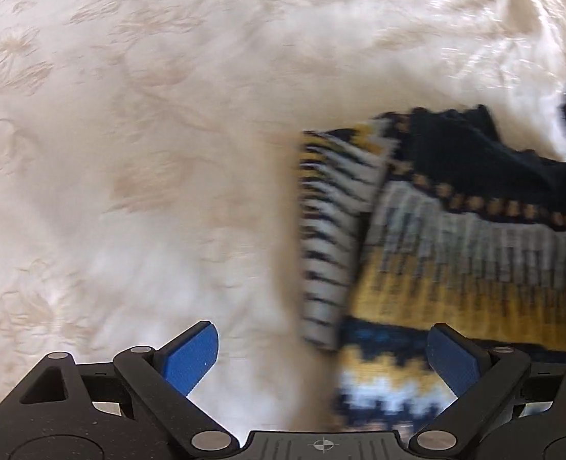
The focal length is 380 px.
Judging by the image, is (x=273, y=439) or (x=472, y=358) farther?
(x=472, y=358)

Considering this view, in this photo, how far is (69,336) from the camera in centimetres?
19.4

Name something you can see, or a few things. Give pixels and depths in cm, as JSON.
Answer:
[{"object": "small knitted sweater", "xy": [471, 257], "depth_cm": 21.3}, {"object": "cream bedspread", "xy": [148, 129], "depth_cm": 25.1}]

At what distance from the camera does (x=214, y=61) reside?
0.285 m

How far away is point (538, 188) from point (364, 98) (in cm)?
14.9

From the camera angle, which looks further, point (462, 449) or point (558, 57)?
point (558, 57)

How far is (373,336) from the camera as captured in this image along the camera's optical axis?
0.193 m

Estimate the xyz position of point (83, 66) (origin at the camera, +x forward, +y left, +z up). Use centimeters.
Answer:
(27.6, 17.5, 14.1)

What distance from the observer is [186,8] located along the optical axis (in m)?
0.319

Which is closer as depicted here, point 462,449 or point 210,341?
point 462,449

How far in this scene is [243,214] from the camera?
0.230 meters

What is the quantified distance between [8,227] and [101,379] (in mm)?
191

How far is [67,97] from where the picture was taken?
259 mm

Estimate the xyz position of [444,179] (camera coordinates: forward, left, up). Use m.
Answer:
(0.235, -0.106, 0.034)

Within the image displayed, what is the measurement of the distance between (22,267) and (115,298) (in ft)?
0.233

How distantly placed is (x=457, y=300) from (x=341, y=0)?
0.312 m

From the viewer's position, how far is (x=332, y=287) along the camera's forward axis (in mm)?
207

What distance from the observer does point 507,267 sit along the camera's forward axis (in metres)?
0.209
